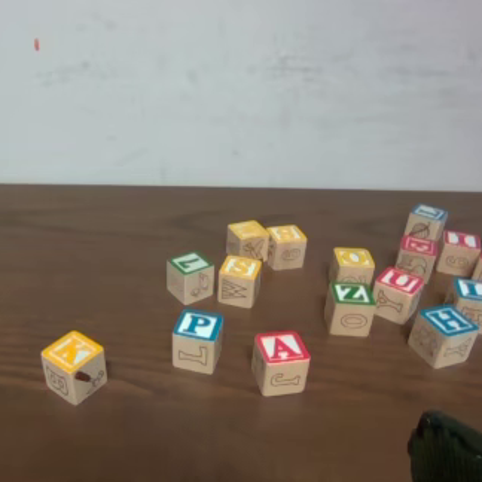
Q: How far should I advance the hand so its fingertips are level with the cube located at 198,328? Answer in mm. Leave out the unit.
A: 211
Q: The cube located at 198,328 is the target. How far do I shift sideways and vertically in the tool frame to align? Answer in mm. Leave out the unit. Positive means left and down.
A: [-16, 111]
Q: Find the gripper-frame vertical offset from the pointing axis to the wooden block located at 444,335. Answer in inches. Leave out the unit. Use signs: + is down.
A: 4
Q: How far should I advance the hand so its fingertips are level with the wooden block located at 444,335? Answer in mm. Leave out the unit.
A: 203
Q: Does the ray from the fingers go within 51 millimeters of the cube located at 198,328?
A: no
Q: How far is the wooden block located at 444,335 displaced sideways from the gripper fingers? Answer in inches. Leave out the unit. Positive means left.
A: -7
